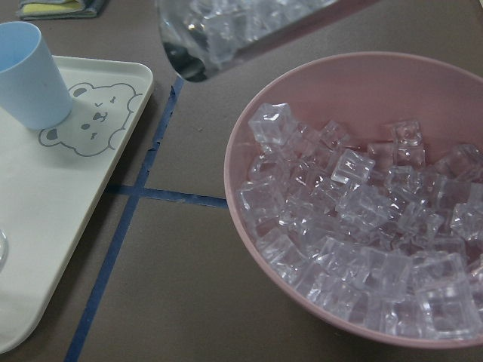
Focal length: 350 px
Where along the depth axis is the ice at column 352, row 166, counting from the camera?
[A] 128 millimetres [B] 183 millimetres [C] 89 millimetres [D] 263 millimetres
[D]
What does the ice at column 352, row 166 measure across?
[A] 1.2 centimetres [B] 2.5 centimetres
[B]
